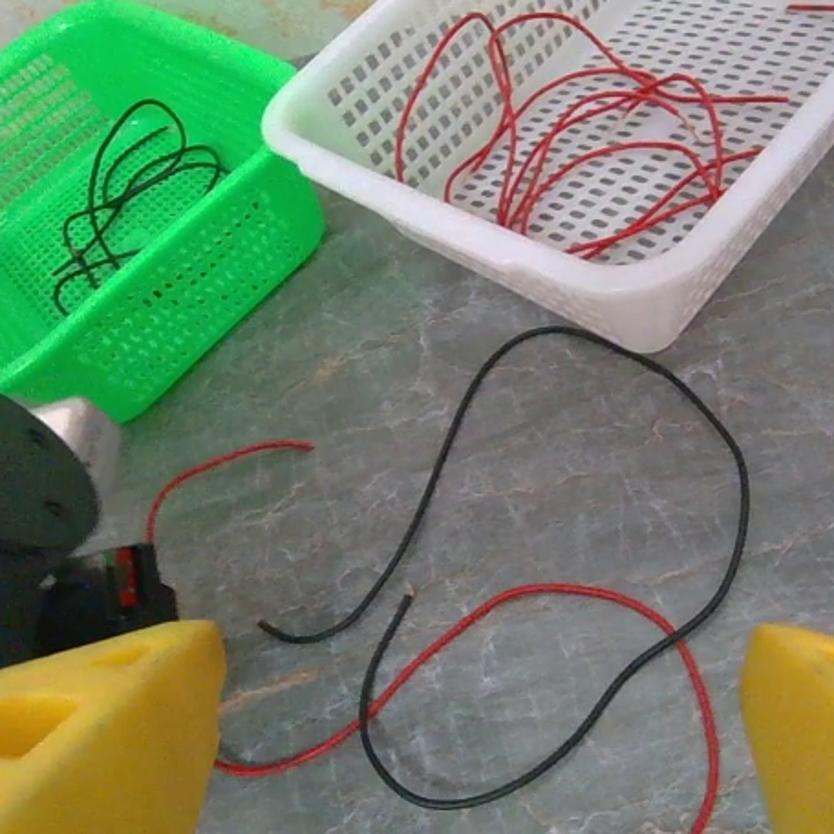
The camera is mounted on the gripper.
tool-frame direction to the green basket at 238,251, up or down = down
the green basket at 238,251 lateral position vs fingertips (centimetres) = left: 14.1
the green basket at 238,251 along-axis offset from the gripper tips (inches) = 13.2
